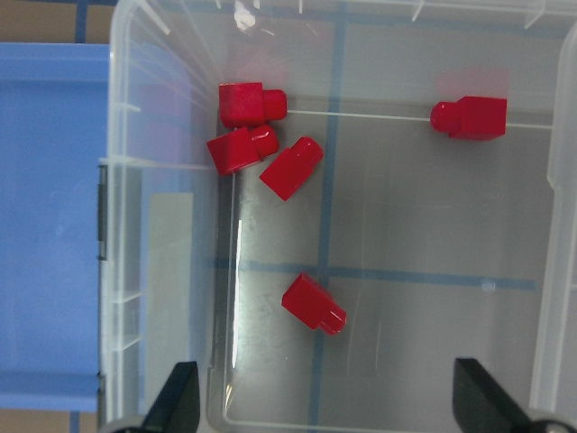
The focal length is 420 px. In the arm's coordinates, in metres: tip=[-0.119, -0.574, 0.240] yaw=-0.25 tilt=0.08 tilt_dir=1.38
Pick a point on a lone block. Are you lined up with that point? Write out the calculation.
Lone block: pixel (314, 303)
Where the gripper would land: (307, 270)
Gap right in the picture ≈ 0.004 m
Gap up in the picture ≈ -0.025 m
Picture right, in the arm's axes = (cos(yaw), sin(yaw)) = (cos(-0.25), sin(-0.25)) = (0.969, -0.247)
Picture up, in the arm's axes = (-sin(yaw), cos(yaw)) = (0.247, 0.969)
Move = gap right × picture right + gap up × picture up = 0.004 × (0.969, -0.247) + (-0.025) × (0.247, 0.969) = (-0.002, -0.025) m
Target = tip + move = (-0.119, -0.574) + (-0.002, -0.025) = (-0.121, -0.599) m
Length of the move = √((-0.002)² + (-0.025)²) = 0.025 m
Lined up (within 0.02 m)? 0.025 ≥ 0.02, so no
